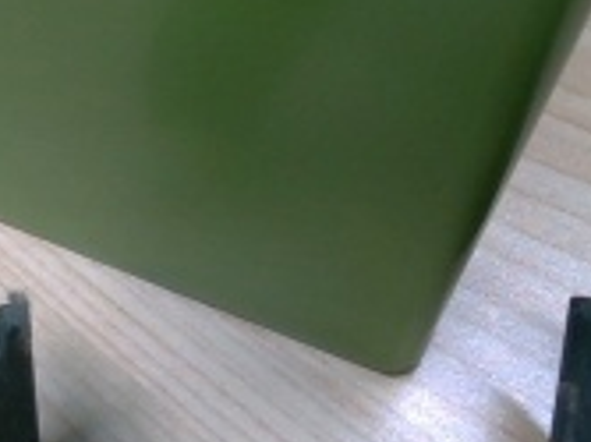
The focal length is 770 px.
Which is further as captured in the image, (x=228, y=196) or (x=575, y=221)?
(x=575, y=221)

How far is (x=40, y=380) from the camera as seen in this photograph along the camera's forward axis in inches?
4.19

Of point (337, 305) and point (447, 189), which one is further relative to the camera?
point (337, 305)

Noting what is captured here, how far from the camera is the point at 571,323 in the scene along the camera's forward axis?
0.089 metres

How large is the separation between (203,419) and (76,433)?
18 mm

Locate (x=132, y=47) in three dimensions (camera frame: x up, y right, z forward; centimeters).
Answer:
(1.4, -1.4, 6.5)

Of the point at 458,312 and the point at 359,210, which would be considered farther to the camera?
the point at 458,312

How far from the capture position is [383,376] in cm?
11.1

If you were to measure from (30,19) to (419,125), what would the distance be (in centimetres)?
3.5

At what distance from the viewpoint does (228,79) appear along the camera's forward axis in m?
0.064

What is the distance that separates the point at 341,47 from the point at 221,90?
0.013 metres

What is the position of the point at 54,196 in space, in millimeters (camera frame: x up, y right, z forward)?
(3, -29, 92)

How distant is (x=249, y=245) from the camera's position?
0.084 metres

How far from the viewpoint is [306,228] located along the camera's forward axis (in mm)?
77

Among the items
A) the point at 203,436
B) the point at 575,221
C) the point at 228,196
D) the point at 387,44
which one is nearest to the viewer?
the point at 387,44

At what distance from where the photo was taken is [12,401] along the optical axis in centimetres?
7.8

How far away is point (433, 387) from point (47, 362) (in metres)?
0.056

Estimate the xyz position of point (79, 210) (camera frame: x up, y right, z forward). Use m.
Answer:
(0.001, -0.026, 0.092)

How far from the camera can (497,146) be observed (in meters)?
0.060

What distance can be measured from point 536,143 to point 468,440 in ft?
0.187

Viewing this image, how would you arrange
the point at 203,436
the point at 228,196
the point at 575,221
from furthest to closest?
the point at 575,221 > the point at 203,436 > the point at 228,196

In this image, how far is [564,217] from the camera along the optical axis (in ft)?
0.428

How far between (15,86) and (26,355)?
0.096ft
